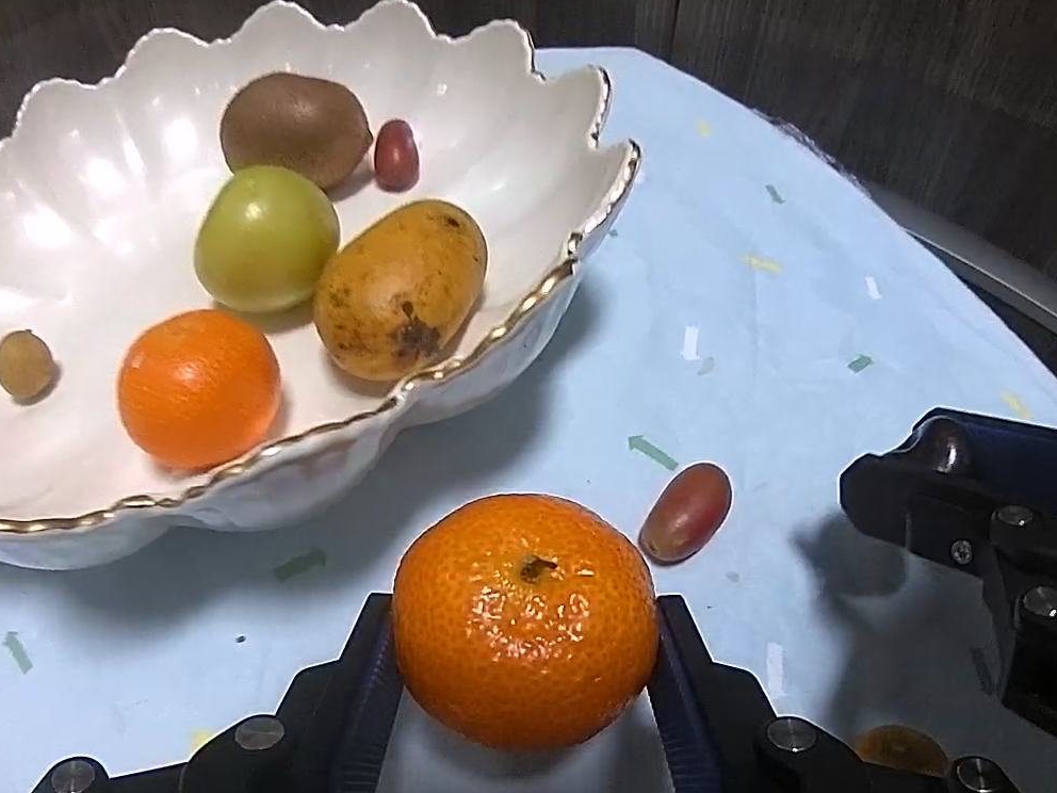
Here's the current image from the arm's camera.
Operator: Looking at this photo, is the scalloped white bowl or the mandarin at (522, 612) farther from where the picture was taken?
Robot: The scalloped white bowl
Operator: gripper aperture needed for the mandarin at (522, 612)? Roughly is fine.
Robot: 4 centimetres
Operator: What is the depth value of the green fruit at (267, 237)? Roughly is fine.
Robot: 18 centimetres
